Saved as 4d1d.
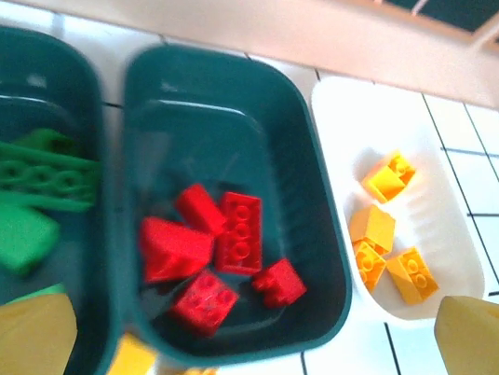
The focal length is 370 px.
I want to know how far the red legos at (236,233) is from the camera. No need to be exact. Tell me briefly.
That's 302 mm.
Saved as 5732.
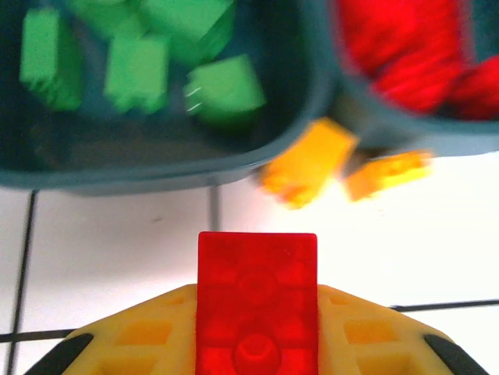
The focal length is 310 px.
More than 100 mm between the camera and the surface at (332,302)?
No
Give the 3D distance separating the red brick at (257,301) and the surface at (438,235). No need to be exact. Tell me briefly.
It's about 162 mm.
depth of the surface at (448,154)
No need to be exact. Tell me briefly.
Roughly 196 mm from the viewpoint.
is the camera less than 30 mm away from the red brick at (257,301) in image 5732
No
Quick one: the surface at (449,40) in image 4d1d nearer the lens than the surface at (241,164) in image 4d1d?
No
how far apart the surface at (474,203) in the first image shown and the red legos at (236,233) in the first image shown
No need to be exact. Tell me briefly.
Looks like 374 mm.
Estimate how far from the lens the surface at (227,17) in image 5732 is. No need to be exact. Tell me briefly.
The surface at (227,17) in image 5732 sits about 180 mm away.
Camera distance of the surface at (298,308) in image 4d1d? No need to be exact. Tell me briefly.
303 mm or so.
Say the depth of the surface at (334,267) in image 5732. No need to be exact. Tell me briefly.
I'd estimate 177 mm.
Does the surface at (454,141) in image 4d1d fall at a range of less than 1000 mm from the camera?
Yes
